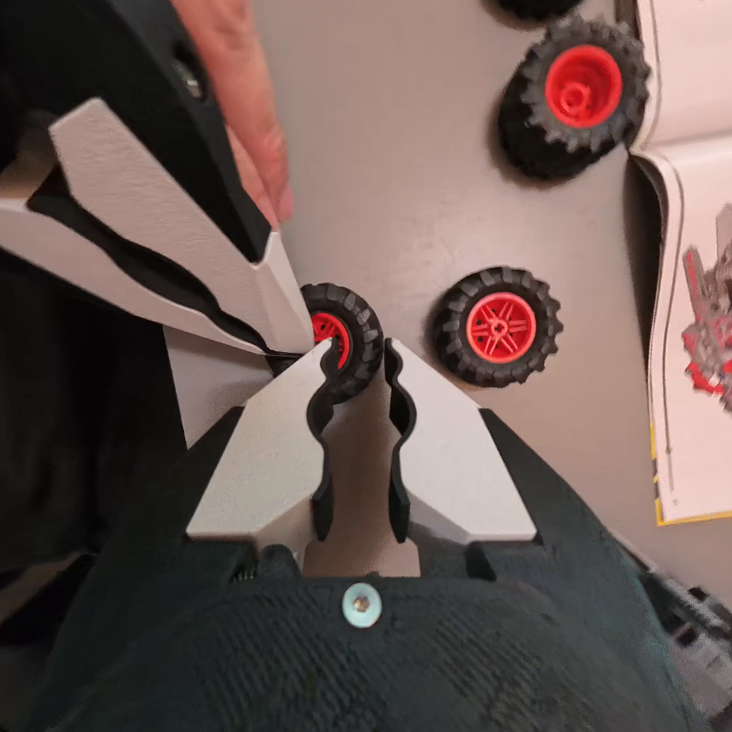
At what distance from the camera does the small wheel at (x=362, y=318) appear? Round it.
6 in.
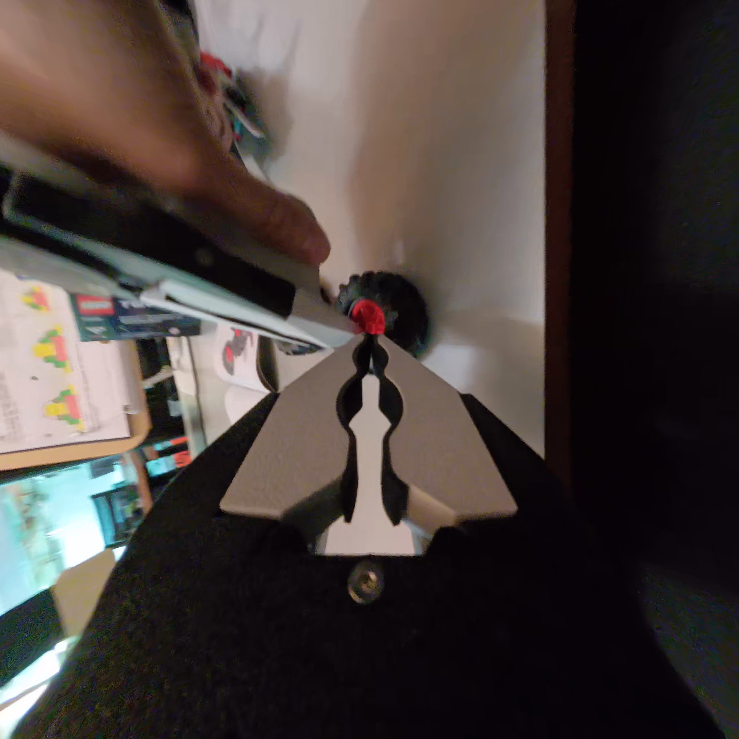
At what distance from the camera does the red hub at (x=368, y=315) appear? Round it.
6 in.
